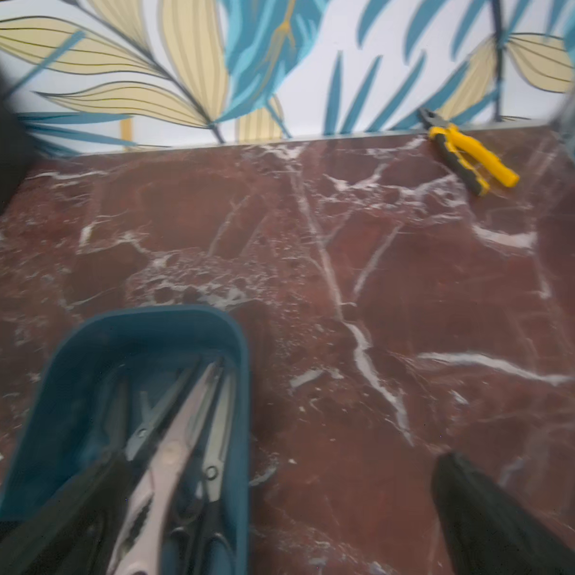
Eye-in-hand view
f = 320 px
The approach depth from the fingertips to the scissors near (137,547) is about 5.6 centimetres.
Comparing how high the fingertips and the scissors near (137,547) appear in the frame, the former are higher.
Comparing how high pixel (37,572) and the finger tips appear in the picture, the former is lower.
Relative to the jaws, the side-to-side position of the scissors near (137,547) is 9.5 centimetres left.
